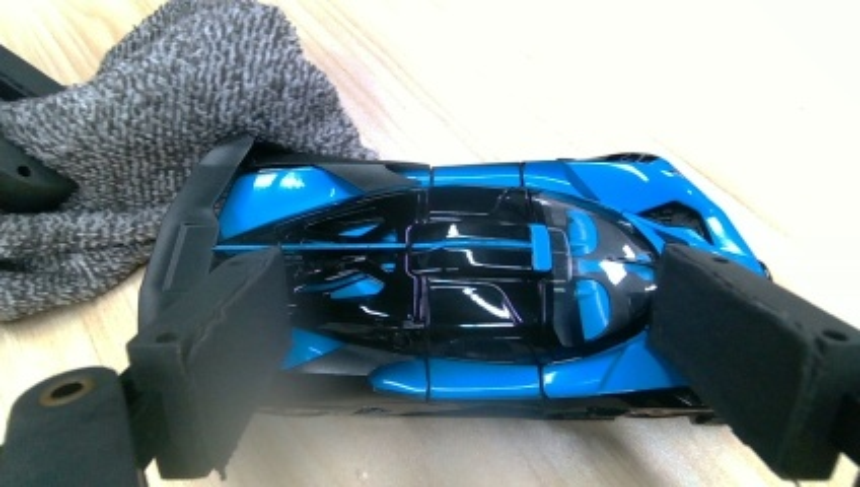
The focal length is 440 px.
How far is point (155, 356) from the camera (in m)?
0.057
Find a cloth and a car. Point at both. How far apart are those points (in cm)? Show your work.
Cloth: pixel (207, 76), depth: about 11.0 cm
Car: pixel (469, 268), depth: about 9.6 cm
Gap in the image plane: about 8.0 cm
Depth gap = 11.0 - 9.6 = 1.4 cm
Straight-line distance = sqrt(gap in the image plane^2 + depth gap^2) = sqrt(8.0^2 + 1.4^2) = 8.1 cm
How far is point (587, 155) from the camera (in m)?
0.151
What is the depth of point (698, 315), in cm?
7.3
